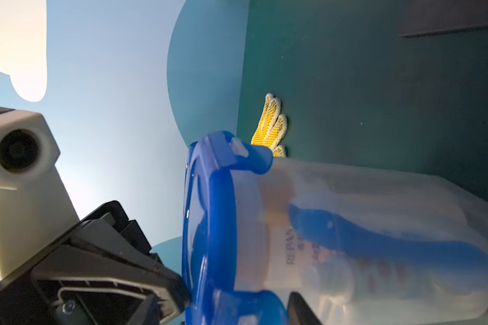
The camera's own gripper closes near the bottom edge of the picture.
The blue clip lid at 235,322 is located 9 millimeters from the end effector's fingertips.
